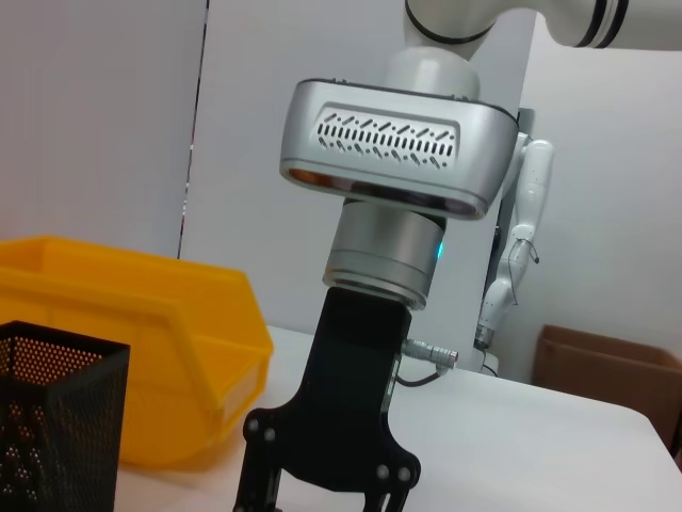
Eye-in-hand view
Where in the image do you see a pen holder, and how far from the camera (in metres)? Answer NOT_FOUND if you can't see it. x=54, y=422, 0.29 m
